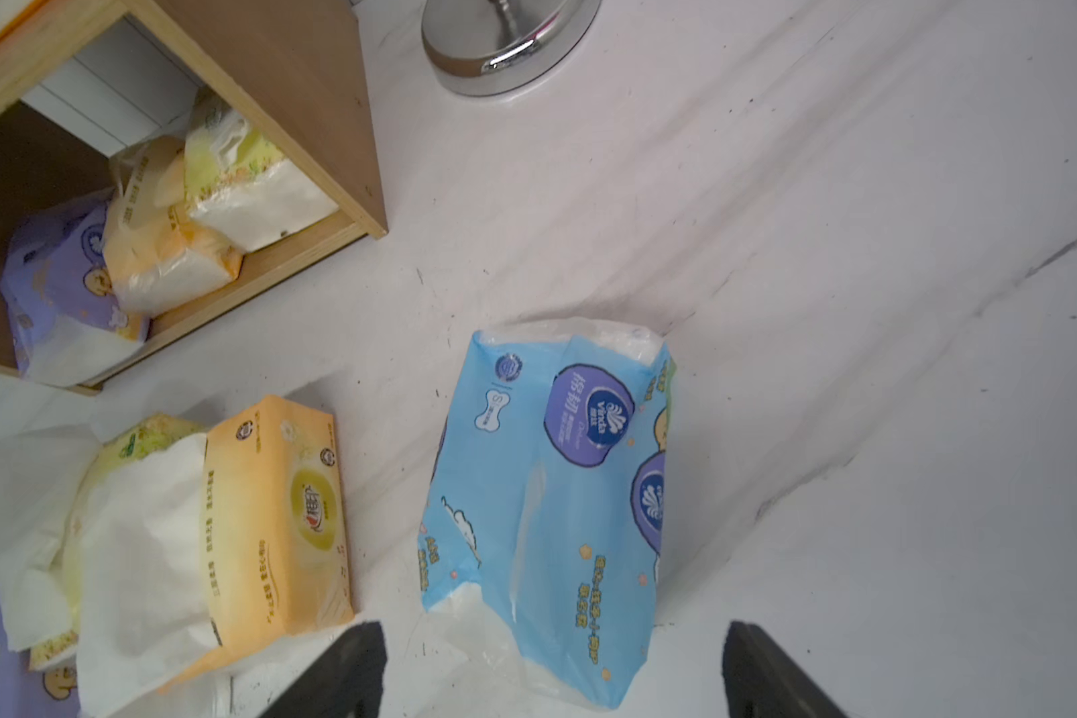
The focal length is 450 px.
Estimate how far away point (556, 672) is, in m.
0.163
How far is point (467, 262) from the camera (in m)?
0.300
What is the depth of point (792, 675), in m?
0.077
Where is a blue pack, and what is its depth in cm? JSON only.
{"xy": [554, 493], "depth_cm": 17.7}
